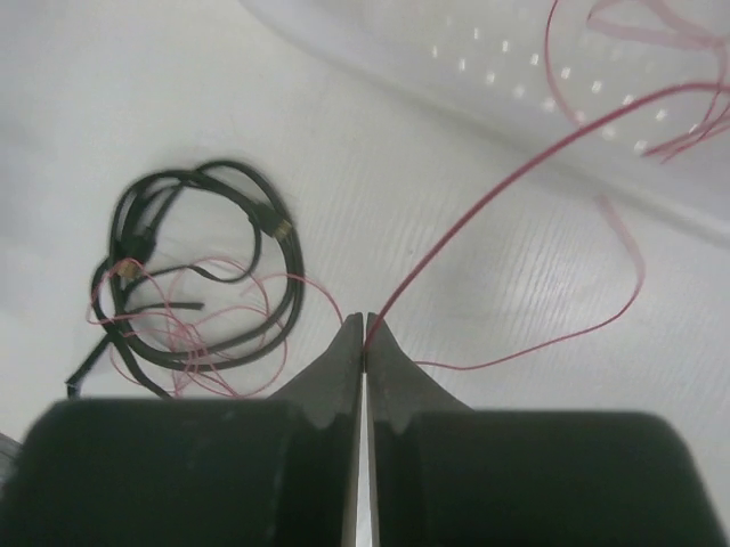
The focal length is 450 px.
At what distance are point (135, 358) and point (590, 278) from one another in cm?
31.2

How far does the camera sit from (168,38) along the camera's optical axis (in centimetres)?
29.9

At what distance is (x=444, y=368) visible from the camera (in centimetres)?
27.2

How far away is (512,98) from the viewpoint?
248 millimetres

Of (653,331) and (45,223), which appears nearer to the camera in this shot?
(653,331)

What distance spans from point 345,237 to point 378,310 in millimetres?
50

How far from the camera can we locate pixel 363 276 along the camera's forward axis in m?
0.280

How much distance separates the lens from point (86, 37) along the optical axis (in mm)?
315

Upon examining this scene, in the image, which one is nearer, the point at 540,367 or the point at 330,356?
the point at 330,356

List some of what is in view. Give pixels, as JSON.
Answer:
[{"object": "thin red wire", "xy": [475, 209]}]

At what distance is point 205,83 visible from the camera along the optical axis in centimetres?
29.5

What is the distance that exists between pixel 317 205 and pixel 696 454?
0.259 metres

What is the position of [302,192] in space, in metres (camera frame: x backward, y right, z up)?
(-0.285, -0.041, 0.056)

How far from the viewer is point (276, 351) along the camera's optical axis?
30.0cm

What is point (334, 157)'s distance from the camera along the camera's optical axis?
0.910 feet

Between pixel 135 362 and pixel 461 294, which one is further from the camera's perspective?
pixel 135 362

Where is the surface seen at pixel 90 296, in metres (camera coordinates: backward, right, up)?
(-0.313, -0.196, -0.012)

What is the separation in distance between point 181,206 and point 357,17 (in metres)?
0.168
